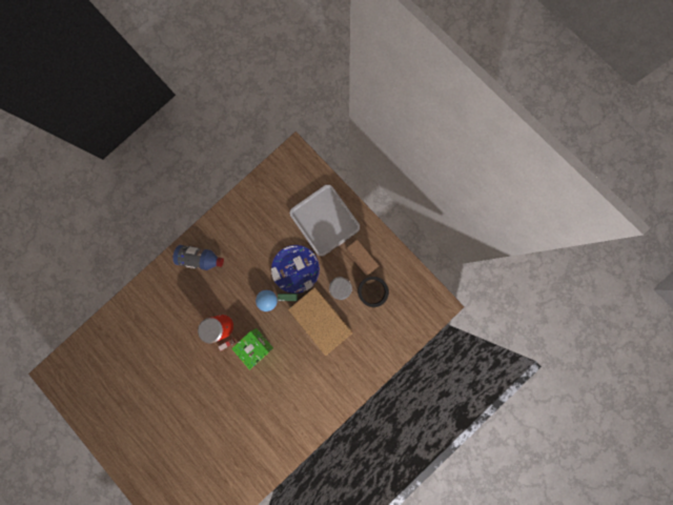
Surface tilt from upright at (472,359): 0°
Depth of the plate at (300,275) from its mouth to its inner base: 1.4 cm
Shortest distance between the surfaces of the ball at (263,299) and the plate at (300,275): 2.5 cm
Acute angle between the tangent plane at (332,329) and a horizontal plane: 0°
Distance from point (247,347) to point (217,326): 11.2 cm
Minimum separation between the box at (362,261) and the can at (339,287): 5.5 cm
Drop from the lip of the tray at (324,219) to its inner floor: 1.7 cm
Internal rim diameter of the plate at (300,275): 15.1 cm
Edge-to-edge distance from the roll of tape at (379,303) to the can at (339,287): 2.1 cm
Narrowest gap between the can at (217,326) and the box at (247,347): 4.2 cm
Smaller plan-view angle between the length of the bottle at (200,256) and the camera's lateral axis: 10°
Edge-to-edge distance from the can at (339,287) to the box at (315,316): 3.0 cm
